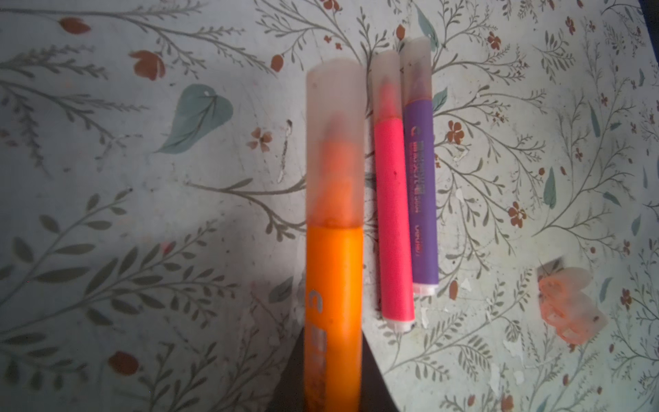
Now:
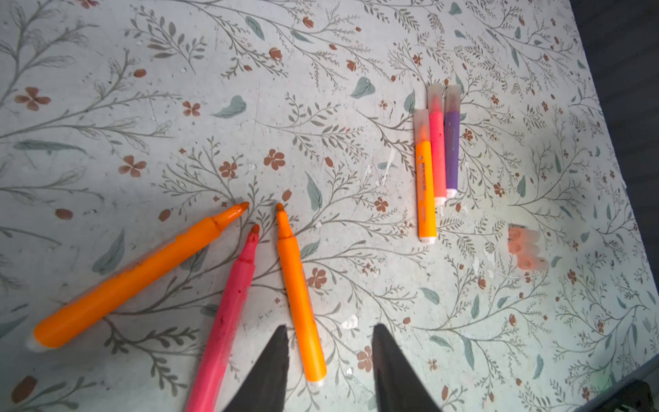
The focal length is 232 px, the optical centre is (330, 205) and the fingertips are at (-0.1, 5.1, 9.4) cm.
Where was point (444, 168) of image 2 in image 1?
[409, 241]
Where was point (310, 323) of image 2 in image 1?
out of view
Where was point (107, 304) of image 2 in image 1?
out of view
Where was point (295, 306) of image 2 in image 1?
out of view
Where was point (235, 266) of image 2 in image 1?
out of view
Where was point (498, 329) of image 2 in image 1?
out of view
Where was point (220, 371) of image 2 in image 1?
out of view
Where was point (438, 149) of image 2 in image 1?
[392, 206]
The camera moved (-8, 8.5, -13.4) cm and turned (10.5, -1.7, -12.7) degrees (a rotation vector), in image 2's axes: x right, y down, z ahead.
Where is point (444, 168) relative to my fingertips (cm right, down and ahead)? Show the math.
In image 1: (409, 241)
Lens distortion: small
With the camera's turn undone = (409, 241) rotated by (-10.5, 1.7, 12.7) degrees = (406, 305)
Disparity in y = 305 - 168 = 137 px
Pixels from centre = 305 - 205 = 100 px
Depth = (focal length × move down - pixels from centre × move ahead) / disparity = (232 × 8.5 - 100 × (-13.4)) / 137 = (1972 - (-1340)) / 137 = 3312 / 137 = 24.2 cm
Right of the camera ≈ 12.0 cm
Down from the camera ≈ -3.7 cm
From the fingertips = (right, down, depth) - fingertips = (12.0, -3.7, 24.2) - (-0.1, 5.1, 9.4) = (12.1, -8.8, 14.8) cm
Is that point where the fingertips would close? no
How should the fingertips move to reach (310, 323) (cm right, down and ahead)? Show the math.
In image 1: out of view, so can't triangulate
Depth by eye ≈ 16.5 cm
Right of the camera ≈ -1.4 cm
Down from the camera ≈ 7.8 cm
From the fingertips = (right, down, depth) - fingertips = (-1.4, 7.8, 16.5) - (-0.1, 5.1, 9.4) = (-1.3, 2.7, 7.1) cm
Is that point where the fingertips would close? no
